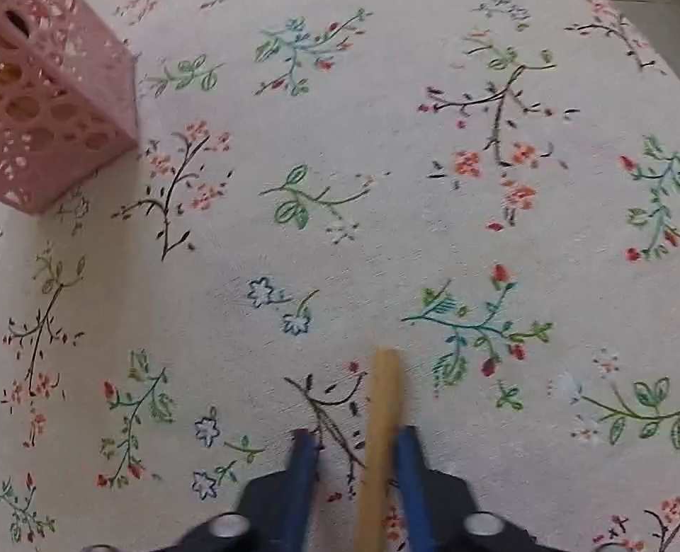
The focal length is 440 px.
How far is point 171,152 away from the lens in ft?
0.529

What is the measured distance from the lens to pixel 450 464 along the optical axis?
115 millimetres

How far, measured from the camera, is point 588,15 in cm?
14.7

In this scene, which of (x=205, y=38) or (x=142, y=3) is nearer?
(x=205, y=38)

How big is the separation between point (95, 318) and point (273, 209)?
8.0 cm

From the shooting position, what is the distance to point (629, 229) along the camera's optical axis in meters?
0.122

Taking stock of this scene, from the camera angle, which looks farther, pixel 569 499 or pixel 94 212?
pixel 94 212

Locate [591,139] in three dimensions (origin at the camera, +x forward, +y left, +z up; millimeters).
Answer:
(132, -88, 52)

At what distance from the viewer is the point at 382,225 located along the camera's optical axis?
13.7 centimetres

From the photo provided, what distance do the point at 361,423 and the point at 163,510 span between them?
7.7cm

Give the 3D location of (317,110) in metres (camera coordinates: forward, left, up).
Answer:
(0.153, 0.008, 0.062)

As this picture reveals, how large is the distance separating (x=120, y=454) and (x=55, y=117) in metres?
0.127

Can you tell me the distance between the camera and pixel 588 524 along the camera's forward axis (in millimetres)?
102

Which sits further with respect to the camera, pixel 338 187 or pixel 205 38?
pixel 205 38

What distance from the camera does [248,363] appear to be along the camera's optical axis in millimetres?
133

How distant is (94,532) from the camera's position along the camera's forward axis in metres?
0.128

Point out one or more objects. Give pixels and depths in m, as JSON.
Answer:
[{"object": "wooden chopstick", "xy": [376, 471], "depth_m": 0.117}]

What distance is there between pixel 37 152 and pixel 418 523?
18.4cm
